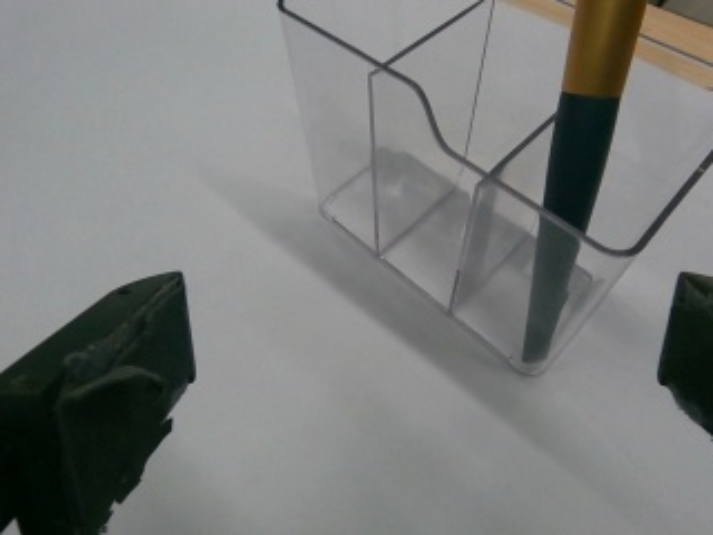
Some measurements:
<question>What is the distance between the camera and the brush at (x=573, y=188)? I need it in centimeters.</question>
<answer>It's roughly 14.3 cm from the lens.</answer>
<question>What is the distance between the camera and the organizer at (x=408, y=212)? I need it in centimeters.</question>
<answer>It's roughly 17.0 cm from the lens.</answer>
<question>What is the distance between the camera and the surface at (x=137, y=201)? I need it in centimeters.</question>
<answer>It's roughly 24.6 cm from the lens.</answer>
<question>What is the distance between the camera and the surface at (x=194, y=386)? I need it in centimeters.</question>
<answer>It's roughly 19.3 cm from the lens.</answer>
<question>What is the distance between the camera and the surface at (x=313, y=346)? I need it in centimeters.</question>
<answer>It's roughly 19.9 cm from the lens.</answer>
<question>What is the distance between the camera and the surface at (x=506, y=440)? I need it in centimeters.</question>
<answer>It's roughly 17.4 cm from the lens.</answer>
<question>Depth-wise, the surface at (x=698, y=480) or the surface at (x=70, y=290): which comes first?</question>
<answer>Should be the surface at (x=698, y=480).</answer>
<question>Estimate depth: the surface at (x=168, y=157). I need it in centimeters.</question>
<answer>Depth: 26.2 cm.</answer>
